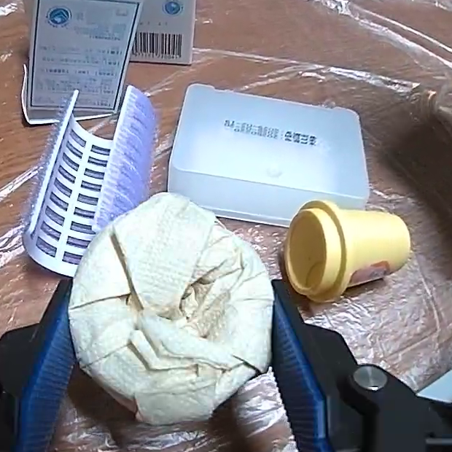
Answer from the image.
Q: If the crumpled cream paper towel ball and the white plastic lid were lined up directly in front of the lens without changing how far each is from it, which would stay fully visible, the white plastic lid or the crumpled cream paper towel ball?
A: the crumpled cream paper towel ball
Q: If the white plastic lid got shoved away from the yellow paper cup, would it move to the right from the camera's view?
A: no
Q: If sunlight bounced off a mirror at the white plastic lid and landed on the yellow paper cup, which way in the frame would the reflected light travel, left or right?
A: right
